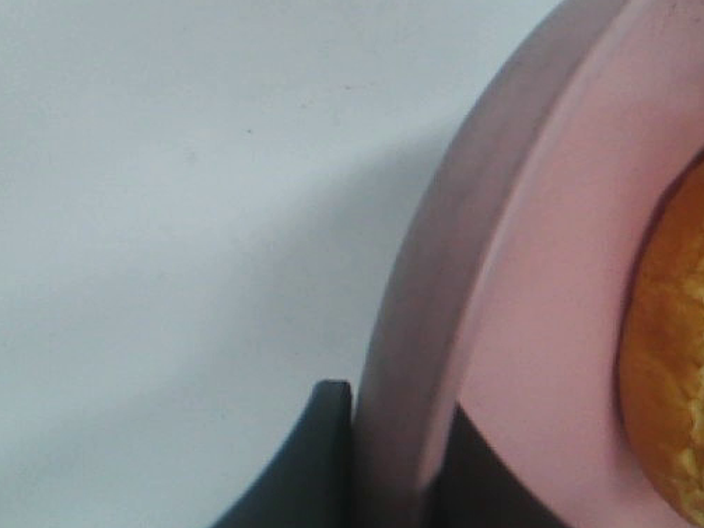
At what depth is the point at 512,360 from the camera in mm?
138

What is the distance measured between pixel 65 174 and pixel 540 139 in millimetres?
182

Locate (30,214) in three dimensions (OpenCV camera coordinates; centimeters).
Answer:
(-10.1, -1.5, 22.4)

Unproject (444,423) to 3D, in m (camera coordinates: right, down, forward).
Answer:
(0.011, 0.020, 0.086)

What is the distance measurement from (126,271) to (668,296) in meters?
0.171

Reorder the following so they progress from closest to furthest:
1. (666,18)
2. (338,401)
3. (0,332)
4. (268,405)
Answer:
(338,401) → (666,18) → (0,332) → (268,405)

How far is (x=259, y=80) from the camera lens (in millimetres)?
261

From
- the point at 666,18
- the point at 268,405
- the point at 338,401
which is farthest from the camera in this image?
the point at 268,405

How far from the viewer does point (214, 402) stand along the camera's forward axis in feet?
0.865

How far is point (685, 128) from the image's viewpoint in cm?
15.6

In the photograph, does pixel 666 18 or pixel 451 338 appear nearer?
pixel 451 338

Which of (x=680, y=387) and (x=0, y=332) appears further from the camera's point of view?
(x=0, y=332)

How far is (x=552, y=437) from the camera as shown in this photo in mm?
149

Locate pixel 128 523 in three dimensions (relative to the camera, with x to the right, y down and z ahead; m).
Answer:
(-0.078, 0.090, 0.250)

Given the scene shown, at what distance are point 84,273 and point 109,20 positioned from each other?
83 millimetres

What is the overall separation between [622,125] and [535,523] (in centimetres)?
9.5

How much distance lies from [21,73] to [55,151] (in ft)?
0.082

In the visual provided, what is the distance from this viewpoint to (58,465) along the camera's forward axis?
0.773 ft

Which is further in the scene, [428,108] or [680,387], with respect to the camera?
[428,108]

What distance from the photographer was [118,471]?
0.809ft

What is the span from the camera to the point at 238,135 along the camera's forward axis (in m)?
0.259

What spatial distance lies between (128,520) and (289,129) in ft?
0.499

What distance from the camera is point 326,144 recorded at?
0.919ft
